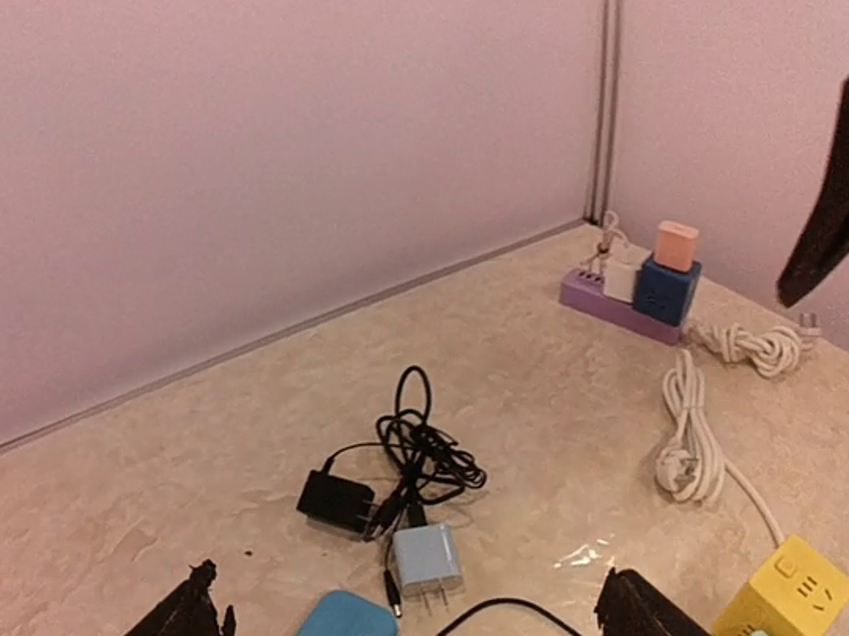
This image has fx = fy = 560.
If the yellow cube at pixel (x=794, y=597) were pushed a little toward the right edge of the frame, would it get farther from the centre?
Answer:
Yes
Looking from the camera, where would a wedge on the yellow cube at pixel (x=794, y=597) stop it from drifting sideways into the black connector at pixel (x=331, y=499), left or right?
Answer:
Left
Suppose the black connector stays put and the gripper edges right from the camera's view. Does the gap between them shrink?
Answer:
No
